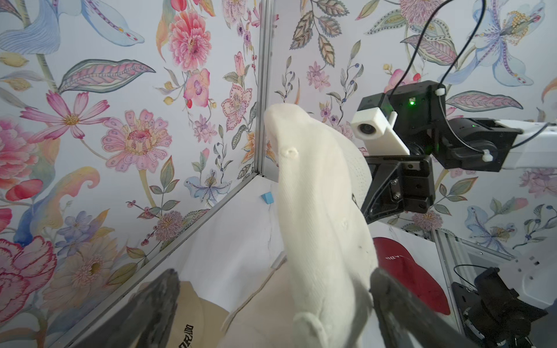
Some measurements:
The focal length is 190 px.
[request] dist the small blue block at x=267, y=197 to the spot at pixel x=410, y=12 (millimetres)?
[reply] 676 millimetres.
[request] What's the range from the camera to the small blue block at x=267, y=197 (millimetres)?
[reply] 746 millimetres.
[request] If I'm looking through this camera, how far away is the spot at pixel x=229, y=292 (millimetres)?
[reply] 467 millimetres.
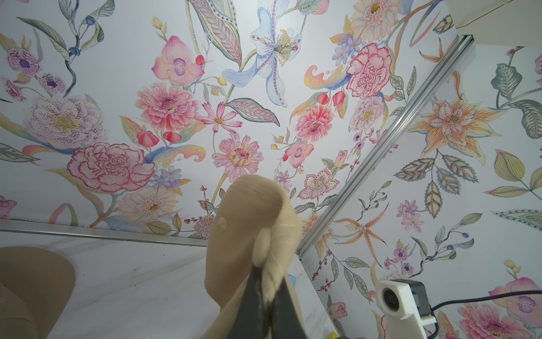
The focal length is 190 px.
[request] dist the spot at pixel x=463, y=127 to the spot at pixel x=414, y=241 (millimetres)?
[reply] 359 millimetres.
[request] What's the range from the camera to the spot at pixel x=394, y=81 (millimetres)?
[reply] 623 millimetres.
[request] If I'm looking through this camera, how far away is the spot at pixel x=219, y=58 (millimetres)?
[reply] 410 millimetres.
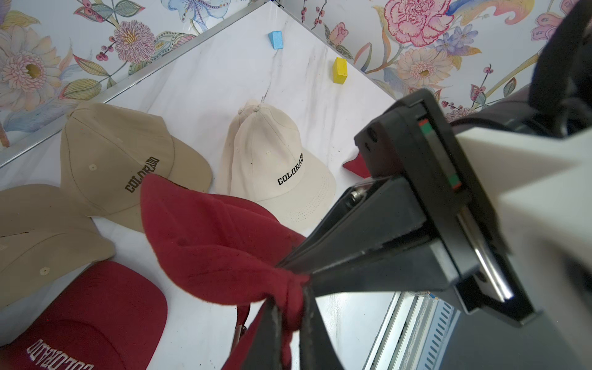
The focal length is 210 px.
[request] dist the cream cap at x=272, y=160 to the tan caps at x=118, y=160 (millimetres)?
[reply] 235 millimetres.
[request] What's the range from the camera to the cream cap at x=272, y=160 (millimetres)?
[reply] 367 millimetres.
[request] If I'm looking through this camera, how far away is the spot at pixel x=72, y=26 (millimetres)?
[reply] 363 millimetres.
